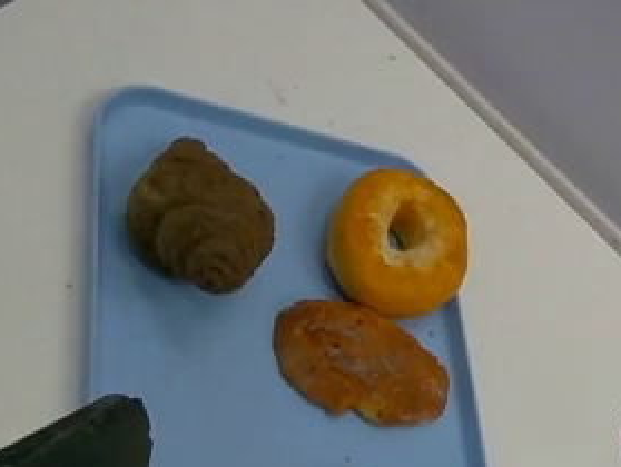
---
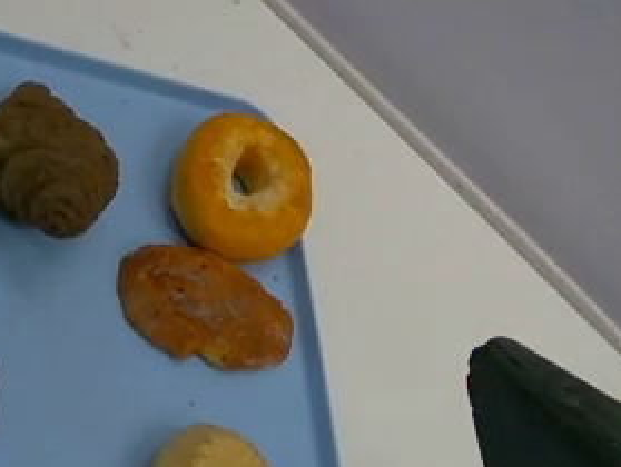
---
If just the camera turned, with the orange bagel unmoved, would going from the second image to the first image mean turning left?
yes
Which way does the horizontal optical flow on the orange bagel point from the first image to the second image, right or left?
left
